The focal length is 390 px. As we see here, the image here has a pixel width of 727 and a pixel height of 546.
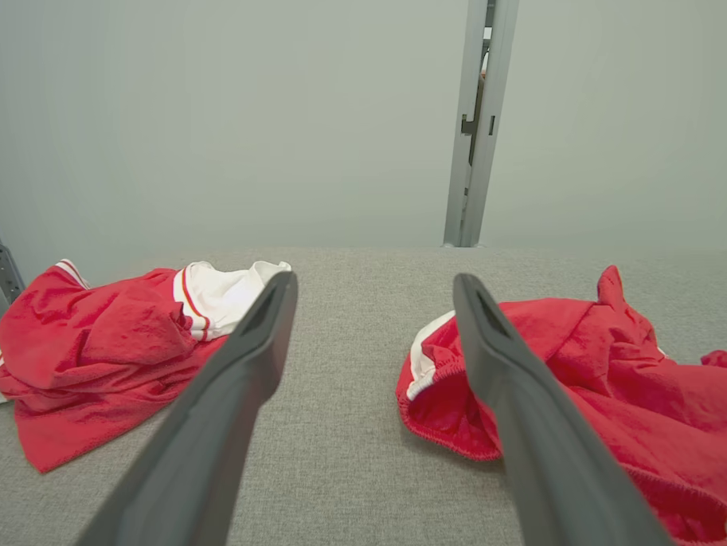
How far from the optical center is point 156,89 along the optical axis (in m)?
0.670

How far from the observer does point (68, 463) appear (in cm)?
23.8

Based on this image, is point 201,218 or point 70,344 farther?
point 201,218

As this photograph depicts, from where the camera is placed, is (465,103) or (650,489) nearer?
(650,489)

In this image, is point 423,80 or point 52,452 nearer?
point 52,452

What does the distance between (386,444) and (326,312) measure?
14.7cm

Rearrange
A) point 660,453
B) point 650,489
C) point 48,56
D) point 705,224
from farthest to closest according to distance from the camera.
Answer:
point 705,224 → point 48,56 → point 660,453 → point 650,489

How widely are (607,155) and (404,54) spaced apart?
435mm

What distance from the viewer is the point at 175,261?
1.614ft

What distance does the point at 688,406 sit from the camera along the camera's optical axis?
241 mm

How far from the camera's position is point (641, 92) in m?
0.680

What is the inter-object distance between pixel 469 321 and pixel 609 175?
0.831m

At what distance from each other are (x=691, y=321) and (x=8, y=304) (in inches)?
38.67

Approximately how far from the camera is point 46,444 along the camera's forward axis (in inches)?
9.41

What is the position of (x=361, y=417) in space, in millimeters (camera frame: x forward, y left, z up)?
(266, 1, -98)

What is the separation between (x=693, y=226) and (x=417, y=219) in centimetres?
58.7

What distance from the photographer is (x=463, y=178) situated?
0.760 metres

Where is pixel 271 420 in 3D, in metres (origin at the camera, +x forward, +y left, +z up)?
(0.264, 0.062, -0.100)

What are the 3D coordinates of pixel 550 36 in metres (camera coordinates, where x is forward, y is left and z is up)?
(0.640, -0.318, 0.402)

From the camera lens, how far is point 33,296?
344 mm

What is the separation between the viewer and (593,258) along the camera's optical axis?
1.590 ft

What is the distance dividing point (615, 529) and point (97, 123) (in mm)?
889

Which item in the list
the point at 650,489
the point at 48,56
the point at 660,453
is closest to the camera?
the point at 650,489
